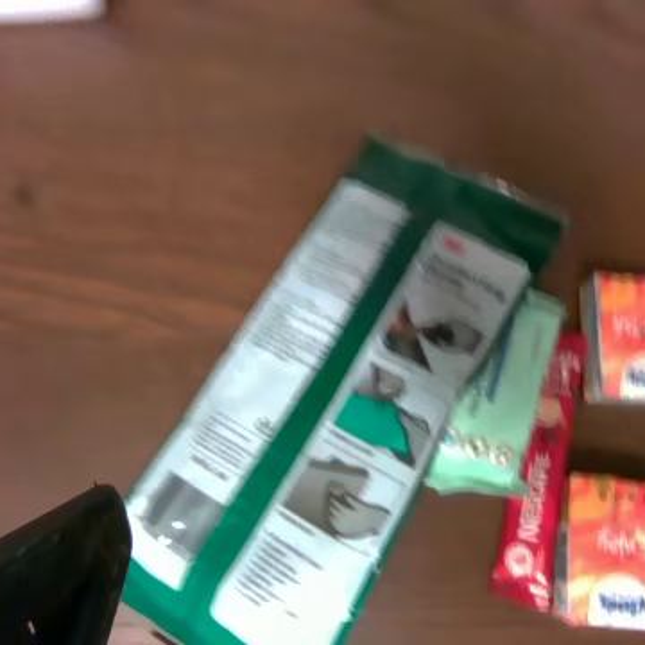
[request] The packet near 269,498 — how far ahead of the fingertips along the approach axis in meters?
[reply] 0.157
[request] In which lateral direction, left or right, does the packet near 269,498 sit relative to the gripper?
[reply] left
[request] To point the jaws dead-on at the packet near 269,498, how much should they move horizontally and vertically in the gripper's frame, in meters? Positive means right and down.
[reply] [-0.072, 0.133]
